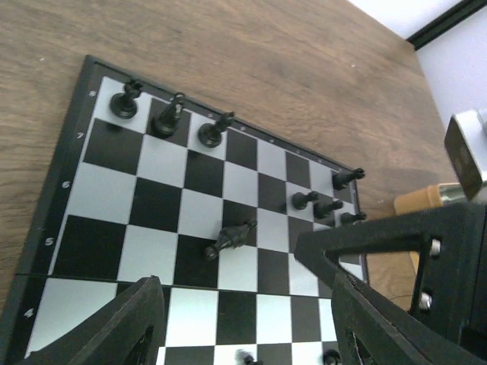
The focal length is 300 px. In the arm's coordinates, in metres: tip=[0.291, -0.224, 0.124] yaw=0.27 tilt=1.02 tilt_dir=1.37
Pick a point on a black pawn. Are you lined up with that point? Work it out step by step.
Black pawn: pixel (122, 102)
Spot straight below the gripper: (146, 306)
Error right in the picture ≈ -0.036 m
Error up in the picture ≈ 0.119 m
Picture right, in the arm's axes = (cos(yaw), sin(yaw)) = (cos(0.27), sin(0.27)) = (0.964, 0.267)
Picture up, in the arm's axes = (-sin(yaw), cos(yaw)) = (-0.267, 0.964)
Move = error right * picture right + error up * picture up = -0.036 * (0.964, 0.267) + 0.119 * (-0.267, 0.964) = (-0.066, 0.105) m
Target = tip + move = (0.291, -0.224) + (-0.066, 0.105) = (0.225, -0.119) m
Distance to move = sqrt((-0.066)^2 + 0.105^2) = 0.124 m
Lined up (within 0.02 m)? 0.124 >= 0.02, so no
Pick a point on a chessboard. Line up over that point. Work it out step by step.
Chessboard: pixel (135, 201)
Spot straight below the gripper: (146, 306)
Error right in the picture ≈ -0.016 m
Error up in the picture ≈ 0.059 m
Picture right, in the arm's axes = (cos(yaw), sin(yaw)) = (cos(0.27), sin(0.27)) = (0.964, 0.267)
Picture up, in the arm's axes = (-sin(yaw), cos(yaw)) = (-0.267, 0.964)
Move = error right * picture right + error up * picture up = -0.016 * (0.964, 0.267) + 0.059 * (-0.267, 0.964) = (-0.031, 0.053) m
Target = tip + move = (0.291, -0.224) + (-0.031, 0.053) = (0.260, -0.171) m
Distance to move = sqrt((-0.031)^2 + 0.053^2) = 0.061 m
Lined up already (within 0.02 m)? 0.061 >= 0.02, so no
